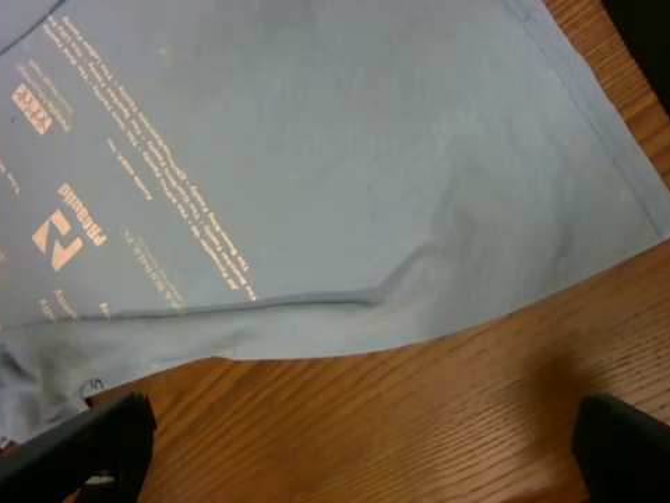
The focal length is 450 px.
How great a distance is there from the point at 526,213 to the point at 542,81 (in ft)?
0.246

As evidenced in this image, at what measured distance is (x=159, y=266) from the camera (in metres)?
0.357

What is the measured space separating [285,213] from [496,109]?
0.150 metres

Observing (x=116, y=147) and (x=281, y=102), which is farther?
(x=116, y=147)

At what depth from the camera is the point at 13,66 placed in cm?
36.7

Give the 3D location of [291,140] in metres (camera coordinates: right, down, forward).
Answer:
(-0.029, -0.074, 0.303)

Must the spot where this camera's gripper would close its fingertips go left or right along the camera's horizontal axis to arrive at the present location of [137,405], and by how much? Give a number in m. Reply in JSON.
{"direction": "left", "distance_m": 0.045}

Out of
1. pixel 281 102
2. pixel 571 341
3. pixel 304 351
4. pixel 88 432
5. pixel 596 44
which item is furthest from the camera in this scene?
pixel 304 351

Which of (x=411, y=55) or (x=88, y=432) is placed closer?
(x=88, y=432)

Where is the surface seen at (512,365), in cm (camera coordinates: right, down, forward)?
(11.4, 7.3, 28.3)

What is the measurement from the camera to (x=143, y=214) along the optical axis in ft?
1.158

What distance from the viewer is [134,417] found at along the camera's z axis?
0.092 m

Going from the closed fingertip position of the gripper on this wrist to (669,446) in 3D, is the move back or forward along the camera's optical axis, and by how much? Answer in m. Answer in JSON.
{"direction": "back", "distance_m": 0.029}

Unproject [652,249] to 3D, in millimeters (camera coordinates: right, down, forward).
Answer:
(180, -1, 245)

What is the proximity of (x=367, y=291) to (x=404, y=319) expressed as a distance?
0.031 m

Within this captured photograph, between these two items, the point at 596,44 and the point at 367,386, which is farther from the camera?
the point at 367,386

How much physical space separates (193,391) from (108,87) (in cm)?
24.1

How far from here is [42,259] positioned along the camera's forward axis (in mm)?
394

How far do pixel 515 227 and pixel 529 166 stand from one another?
0.036m

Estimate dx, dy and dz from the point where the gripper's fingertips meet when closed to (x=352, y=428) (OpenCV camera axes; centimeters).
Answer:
(0.7, 9.4, 23.4)

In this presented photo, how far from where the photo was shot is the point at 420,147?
0.277 meters

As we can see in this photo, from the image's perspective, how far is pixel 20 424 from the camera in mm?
441

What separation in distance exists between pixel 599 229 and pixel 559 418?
12.2 cm

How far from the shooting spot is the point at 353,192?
0.971 feet

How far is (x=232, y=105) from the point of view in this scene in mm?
312

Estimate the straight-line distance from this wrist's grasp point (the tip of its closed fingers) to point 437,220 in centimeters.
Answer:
20.4

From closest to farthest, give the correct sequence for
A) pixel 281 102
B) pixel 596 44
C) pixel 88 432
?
pixel 88 432, pixel 596 44, pixel 281 102
